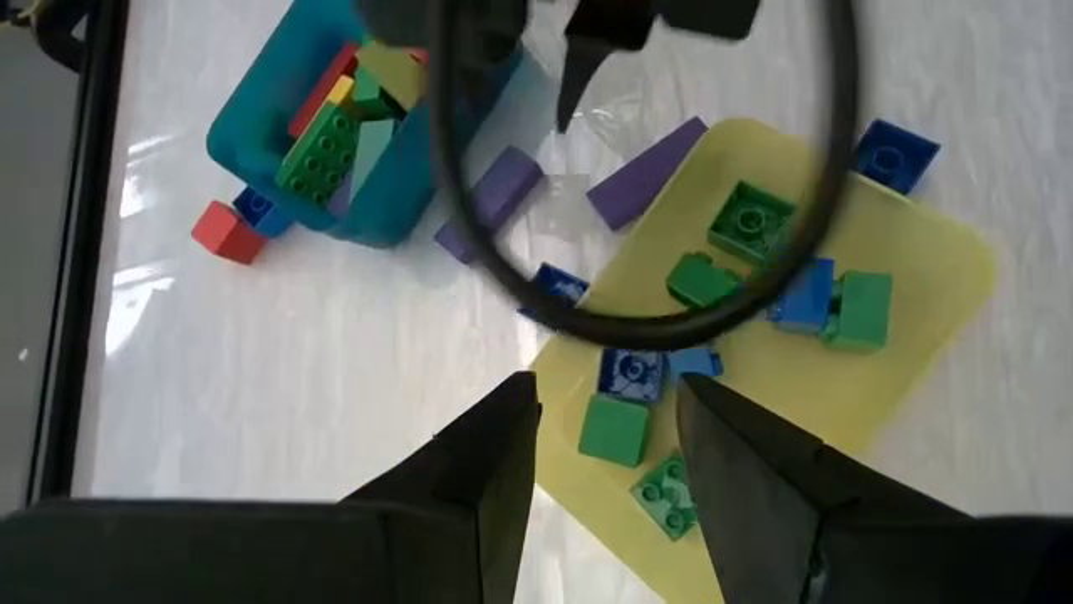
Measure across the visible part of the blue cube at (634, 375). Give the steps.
Physical span ≈ 3.0 cm
Endpoints: (601, 374), (661, 377)
Span in pixels = √((661 - 601)² + (377 - 374)²) = 60 px
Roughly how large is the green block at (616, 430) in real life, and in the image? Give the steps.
Physical span ≈ 3.1 cm
Endpoints: (583, 421), (646, 439)
Span in pixels = √((646 - 583)² + (439 - 421)²) = 66 px
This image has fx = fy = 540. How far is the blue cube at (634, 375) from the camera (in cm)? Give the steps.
Distance = focal length · physical span / span in pixels = 540 · 3.0 / 60 = 27.0 cm
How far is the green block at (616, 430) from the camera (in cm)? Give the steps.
Distance = focal length · physical span / span in pixels = 540 · 3.1 / 66 = 25.4 cm
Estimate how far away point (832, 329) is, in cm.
24.7
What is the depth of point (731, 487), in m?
0.078
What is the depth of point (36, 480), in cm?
39.5
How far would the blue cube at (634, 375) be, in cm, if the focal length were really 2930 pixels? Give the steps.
Distance = focal length · physical span / span in pixels = 2930 · 3.0 / 60 = 146.5 cm
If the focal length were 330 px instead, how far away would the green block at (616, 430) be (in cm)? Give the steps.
Distance = focal length · physical span / span in pixels = 330 · 3.1 / 66 = 15.5 cm
